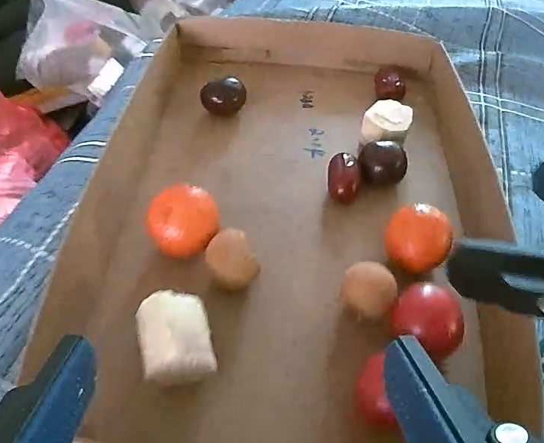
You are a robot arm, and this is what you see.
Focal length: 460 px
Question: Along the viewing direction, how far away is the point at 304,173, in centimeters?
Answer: ~27.1 cm

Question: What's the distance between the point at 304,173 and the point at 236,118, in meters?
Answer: ~0.066 m

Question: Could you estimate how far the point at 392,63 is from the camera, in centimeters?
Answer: ~33.3 cm

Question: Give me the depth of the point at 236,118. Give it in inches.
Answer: ~11.9 in

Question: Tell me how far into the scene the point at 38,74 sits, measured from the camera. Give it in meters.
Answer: ~0.800 m

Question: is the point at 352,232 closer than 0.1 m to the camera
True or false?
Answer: false

